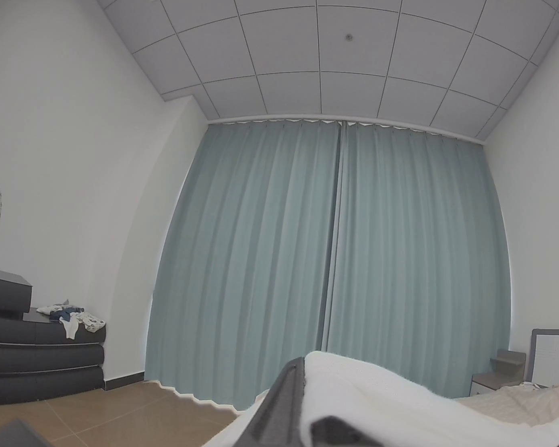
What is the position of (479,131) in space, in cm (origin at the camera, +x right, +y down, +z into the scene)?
(215.6, -113.4, 162.3)

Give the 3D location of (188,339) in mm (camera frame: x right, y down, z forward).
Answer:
(-819, 972, 1577)

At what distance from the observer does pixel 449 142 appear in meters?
1.808

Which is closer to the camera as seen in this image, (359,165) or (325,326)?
(325,326)

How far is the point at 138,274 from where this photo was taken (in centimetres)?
162.1

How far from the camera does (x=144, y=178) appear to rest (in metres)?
1.742

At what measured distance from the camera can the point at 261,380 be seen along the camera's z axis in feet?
4.416

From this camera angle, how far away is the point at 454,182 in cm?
161.9

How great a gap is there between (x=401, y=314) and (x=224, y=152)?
2319 millimetres

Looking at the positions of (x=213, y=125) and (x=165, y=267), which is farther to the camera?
(x=213, y=125)

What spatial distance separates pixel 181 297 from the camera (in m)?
1.726

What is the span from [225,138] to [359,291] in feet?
7.046

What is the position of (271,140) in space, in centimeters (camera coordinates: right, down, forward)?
(-9.3, -89.1, 220.6)

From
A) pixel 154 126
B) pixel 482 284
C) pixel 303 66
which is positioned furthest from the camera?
pixel 154 126

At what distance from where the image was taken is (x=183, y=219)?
2.021 metres

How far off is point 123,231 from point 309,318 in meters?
1.691

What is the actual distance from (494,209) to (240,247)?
249.6cm

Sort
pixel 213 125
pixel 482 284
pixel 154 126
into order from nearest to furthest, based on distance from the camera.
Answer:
1. pixel 482 284
2. pixel 154 126
3. pixel 213 125

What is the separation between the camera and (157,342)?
63.04 inches

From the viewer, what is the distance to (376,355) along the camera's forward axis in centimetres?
122.4

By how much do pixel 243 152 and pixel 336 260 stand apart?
1.487m

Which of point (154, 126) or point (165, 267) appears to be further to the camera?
point (154, 126)

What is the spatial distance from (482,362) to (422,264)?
1.067 meters
